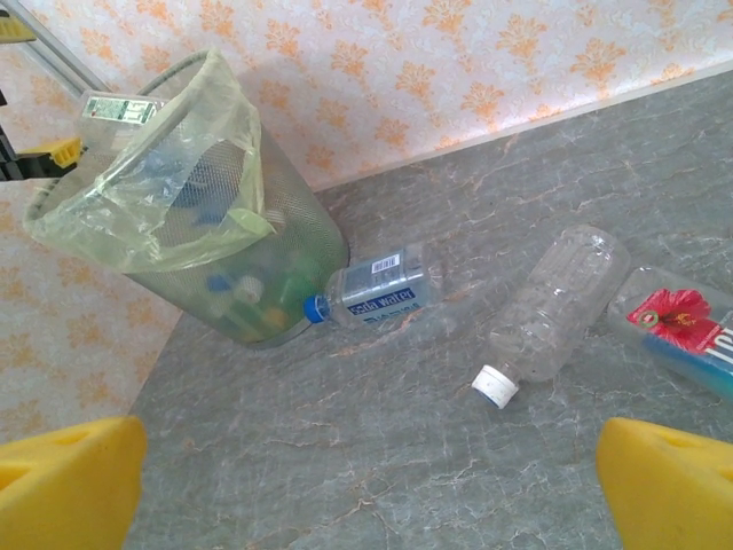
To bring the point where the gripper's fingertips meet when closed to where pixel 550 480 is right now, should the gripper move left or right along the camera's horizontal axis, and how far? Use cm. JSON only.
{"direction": "right", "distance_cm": 13.0}

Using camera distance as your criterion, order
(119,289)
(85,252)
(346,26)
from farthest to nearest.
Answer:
(119,289) > (346,26) > (85,252)

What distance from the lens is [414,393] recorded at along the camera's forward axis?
42.6 cm

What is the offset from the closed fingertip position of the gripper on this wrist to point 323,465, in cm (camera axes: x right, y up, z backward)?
(-4.6, -15.2, -33.6)

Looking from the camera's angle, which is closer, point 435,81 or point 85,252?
point 85,252

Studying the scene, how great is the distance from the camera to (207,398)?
1.913 ft

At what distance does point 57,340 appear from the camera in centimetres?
66.5

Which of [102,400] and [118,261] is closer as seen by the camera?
[118,261]

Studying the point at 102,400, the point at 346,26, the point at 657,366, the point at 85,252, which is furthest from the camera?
the point at 102,400

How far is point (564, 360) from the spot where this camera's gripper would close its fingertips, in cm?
28.9

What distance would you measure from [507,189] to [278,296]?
0.296 metres

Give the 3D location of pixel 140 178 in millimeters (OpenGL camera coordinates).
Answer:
(-192, 77, -370)

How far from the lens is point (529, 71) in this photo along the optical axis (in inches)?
22.00

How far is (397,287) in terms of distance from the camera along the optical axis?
451mm

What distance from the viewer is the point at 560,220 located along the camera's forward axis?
45.9 cm

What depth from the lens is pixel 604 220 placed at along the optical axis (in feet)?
1.416

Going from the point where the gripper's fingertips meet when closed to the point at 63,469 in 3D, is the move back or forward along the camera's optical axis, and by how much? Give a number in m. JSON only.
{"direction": "back", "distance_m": 0.023}

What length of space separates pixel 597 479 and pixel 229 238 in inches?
14.60

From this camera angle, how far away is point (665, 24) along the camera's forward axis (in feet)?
1.583

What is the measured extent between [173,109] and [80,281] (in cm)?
46.1

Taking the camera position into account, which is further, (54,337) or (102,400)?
(102,400)

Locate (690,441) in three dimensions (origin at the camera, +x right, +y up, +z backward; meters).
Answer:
(0.057, -0.031, -0.080)

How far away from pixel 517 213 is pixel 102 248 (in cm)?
41.7

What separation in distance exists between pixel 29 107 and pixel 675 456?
0.873 m

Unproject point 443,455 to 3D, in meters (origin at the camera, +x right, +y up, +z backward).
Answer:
(0.061, -0.154, -0.374)

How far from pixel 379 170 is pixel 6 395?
62.3 centimetres

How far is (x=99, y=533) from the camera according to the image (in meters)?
0.079
